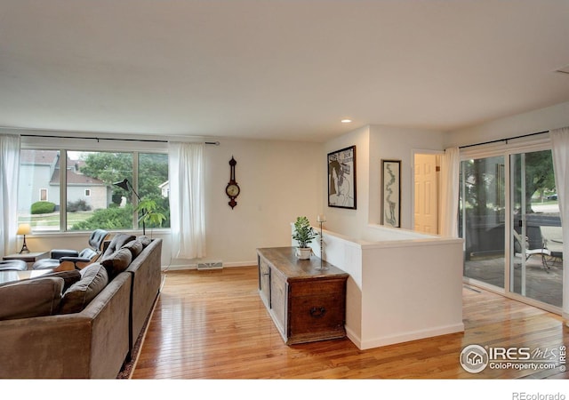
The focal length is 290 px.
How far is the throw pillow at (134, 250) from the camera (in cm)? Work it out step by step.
Endpoints: (123, 247), (143, 247)
True size ≈ 22.4 cm
Apparent size = 143 - 123 = 20 px
Depth = focal length · true size / apparent size = 290 · 22.4 / 20 = 324.8 cm
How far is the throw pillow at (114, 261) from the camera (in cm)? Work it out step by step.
Endpoints: (106, 270), (132, 254)
True size ≈ 25.3 cm
Apparent size = √((132 - 106)² + (270 - 254)²) = 31 px
Depth = focal length · true size / apparent size = 290 · 25.3 / 31 = 236.7 cm
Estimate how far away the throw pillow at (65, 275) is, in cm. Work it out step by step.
Endpoints: (41, 277), (80, 273)
True size ≈ 26.2 cm
Apparent size = √((80 - 41)² + (277 - 273)²) = 39 px
Depth = focal length · true size / apparent size = 290 · 26.2 / 39 = 194.8 cm
